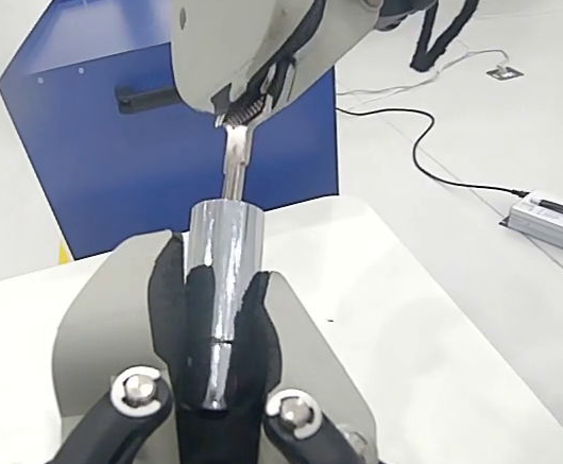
(1) which is nearer, the spot at 505,113 or the chrome cylinder at 219,293
Tell me briefly.
Solution: Closer: the chrome cylinder at 219,293
(2) What's the z-distance of the spot at 483,280 from the camera, in centimetres? Tell me briefly.
Solution: Roughly 143.5 centimetres from the viewpoint.
(3) Estimate the distance between the camera and the spot at 241,53. (in centimetres) Answer in a sentence.
Solution: The spot at 241,53 sits about 12.6 centimetres away.
(4) distance camera the spot at 367,132
(in centimetres) Answer in a sentence.
Solution: It's roughly 224.9 centimetres from the lens.
